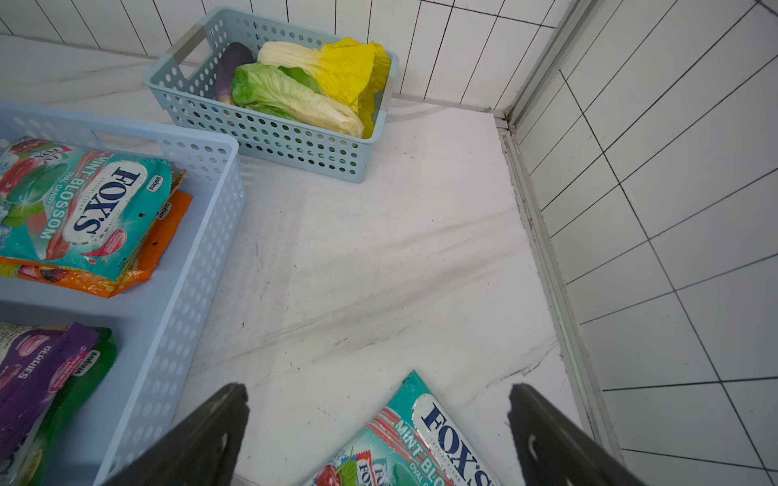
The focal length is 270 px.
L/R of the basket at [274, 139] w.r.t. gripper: Left.
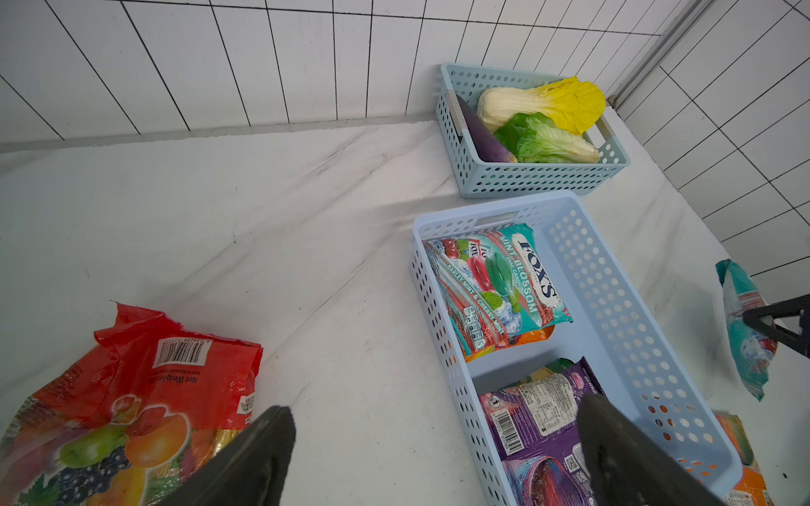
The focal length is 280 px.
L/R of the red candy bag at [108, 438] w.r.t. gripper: Left.
